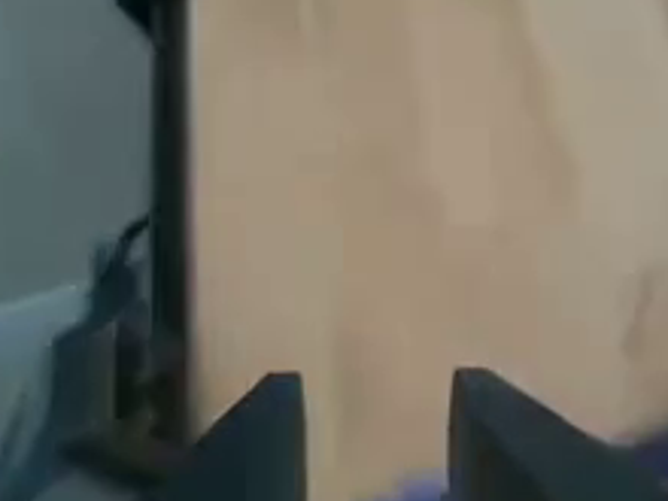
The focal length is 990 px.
1. Depth reading at the spot at pixel (587, 77)?
Options: 202mm | 350mm | 116mm | 609mm
350mm
2. Tell me which of the spot at pixel (447, 265) and the spot at pixel (77, 211) sits nearer to the lens.
Options: the spot at pixel (447, 265) | the spot at pixel (77, 211)
the spot at pixel (447, 265)
3. Give the 3D distance separating the spot at pixel (587, 77) and the spot at pixel (447, 265).
Options: 84mm | 176mm
84mm
4. The spot at pixel (611, 329) vs the spot at pixel (19, 89): is the first one farther from the camera?
Options: No | Yes
No
5. Identify the one closer to the camera: the spot at pixel (256, 89) or the spot at pixel (657, 499).
Options: the spot at pixel (256, 89) | the spot at pixel (657, 499)
the spot at pixel (657, 499)
6. How far apart are the spot at pixel (657, 499) and the spot at pixel (611, 329) in real space, point to point?
Options: 785mm | 428mm | 233mm
233mm
